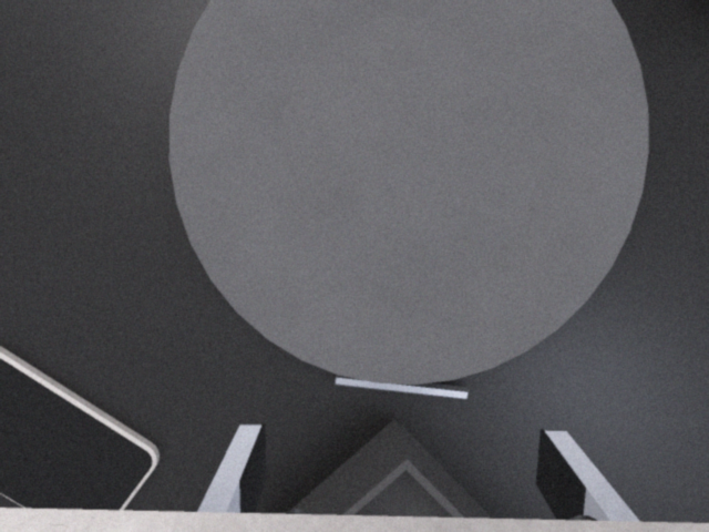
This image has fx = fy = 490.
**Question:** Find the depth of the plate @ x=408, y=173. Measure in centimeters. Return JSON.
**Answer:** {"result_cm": 28.6}

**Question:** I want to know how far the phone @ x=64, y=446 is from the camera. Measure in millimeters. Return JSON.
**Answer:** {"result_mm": 296}

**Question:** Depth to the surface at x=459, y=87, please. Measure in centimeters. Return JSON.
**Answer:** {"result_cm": 28.0}

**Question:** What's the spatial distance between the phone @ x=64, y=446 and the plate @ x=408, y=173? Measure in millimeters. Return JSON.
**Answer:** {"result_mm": 261}

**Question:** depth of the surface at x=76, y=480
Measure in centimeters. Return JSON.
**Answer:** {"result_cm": 30.0}

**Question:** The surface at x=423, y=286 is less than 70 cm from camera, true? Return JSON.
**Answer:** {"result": true}

